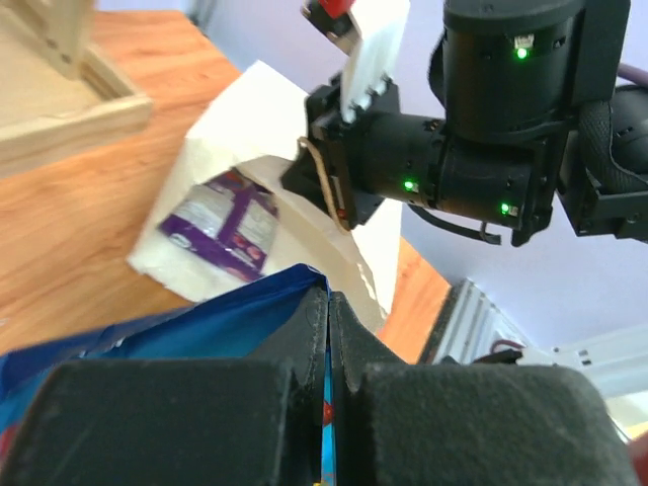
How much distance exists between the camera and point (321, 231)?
0.403m

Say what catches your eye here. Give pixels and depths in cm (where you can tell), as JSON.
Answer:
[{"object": "blue packet", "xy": [171, 340]}, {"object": "paper bag", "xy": [254, 111], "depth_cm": 46.1}]

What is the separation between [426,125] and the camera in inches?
9.25

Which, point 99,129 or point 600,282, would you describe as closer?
point 99,129

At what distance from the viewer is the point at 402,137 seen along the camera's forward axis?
237 millimetres

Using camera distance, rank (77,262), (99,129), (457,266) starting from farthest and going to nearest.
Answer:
(457,266) → (99,129) → (77,262)

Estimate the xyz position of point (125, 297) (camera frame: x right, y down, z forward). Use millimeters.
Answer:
(-202, 50, 386)

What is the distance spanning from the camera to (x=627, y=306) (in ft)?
2.157

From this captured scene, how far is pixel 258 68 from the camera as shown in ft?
1.721

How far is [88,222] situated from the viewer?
1.331 feet

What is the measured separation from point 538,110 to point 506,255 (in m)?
0.585

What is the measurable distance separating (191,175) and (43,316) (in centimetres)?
17.8

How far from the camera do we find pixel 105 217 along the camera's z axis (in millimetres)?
419

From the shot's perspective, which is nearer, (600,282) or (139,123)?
(139,123)

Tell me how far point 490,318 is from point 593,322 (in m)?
0.175

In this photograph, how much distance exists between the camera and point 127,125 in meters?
0.474

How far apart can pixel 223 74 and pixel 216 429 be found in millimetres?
742

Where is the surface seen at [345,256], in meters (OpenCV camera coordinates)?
(0.016, 0.010, 0.401)
